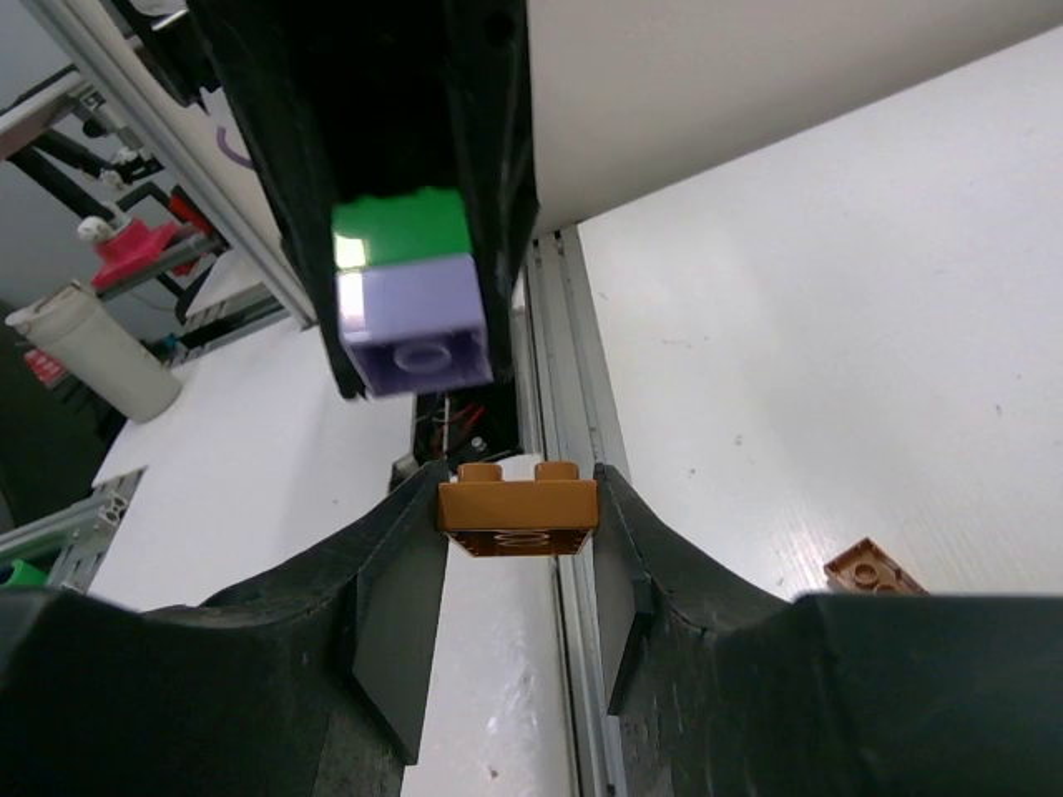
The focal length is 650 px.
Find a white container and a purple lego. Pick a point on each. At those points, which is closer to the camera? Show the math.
White container: pixel (68, 324), depth: about 75.6 cm
Purple lego: pixel (411, 316), depth: about 14.8 cm
Comparison: 14.8 < 75.6
Closer to the camera: purple lego
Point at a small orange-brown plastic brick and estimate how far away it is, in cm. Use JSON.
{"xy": [492, 515], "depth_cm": 13.2}
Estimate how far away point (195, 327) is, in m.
1.011
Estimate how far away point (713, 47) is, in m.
0.705
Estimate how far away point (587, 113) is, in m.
0.742
